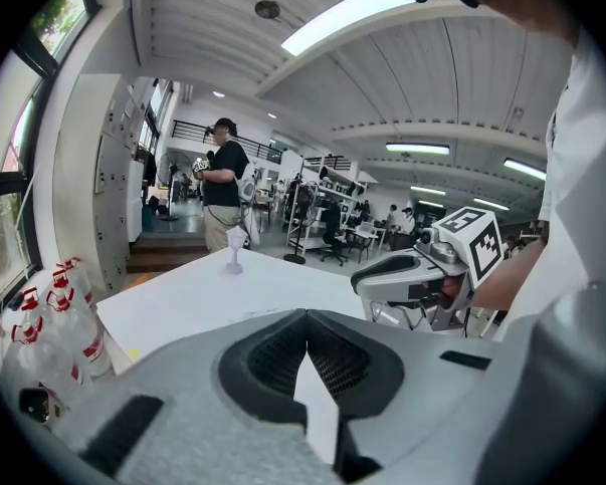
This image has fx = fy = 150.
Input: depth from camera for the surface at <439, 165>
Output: 291.3 centimetres
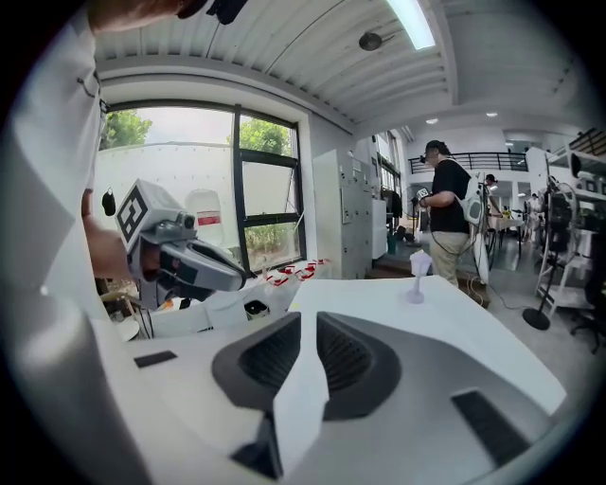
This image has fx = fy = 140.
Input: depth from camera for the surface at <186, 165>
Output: 115.7 centimetres
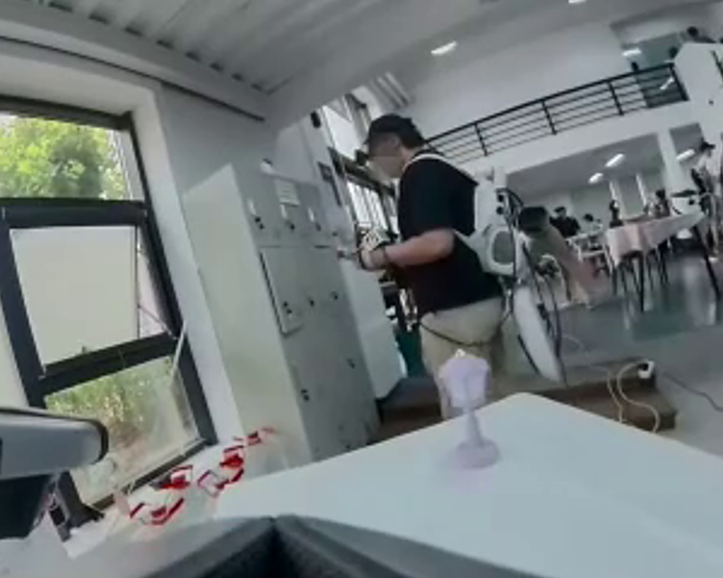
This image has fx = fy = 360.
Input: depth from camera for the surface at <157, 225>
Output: 197.7 centimetres
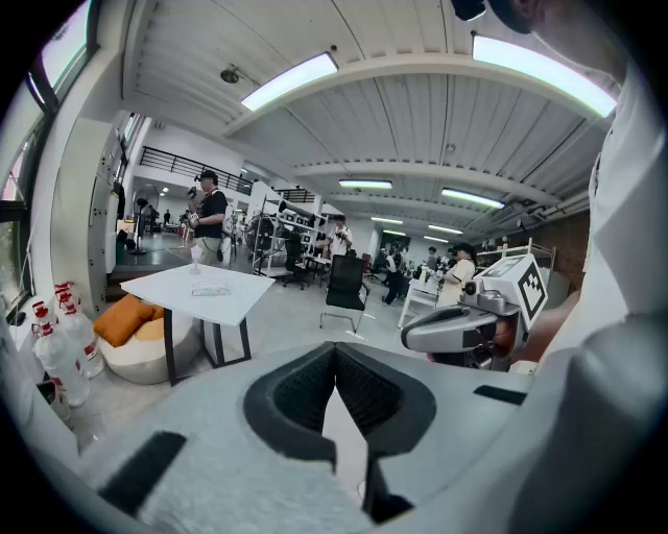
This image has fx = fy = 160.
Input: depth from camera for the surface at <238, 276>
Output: 105.3 centimetres
